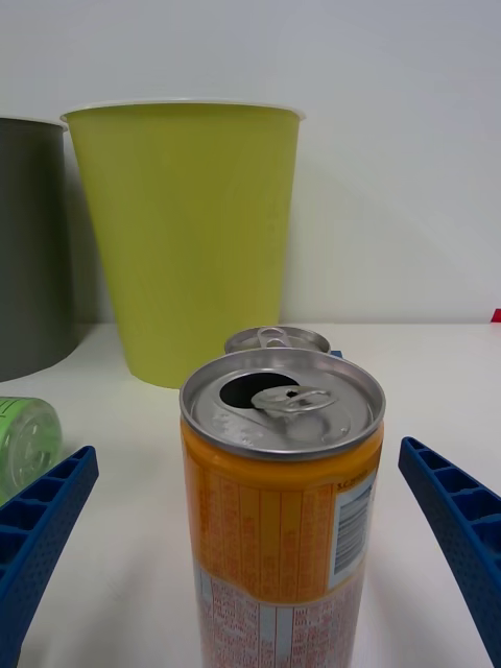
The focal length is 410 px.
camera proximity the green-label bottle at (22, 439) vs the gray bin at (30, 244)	green-label bottle
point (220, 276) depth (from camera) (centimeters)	33.3
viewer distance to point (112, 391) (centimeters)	37.1
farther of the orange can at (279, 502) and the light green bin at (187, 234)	light green bin
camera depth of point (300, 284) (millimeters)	515
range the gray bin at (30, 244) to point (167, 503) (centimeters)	26.7
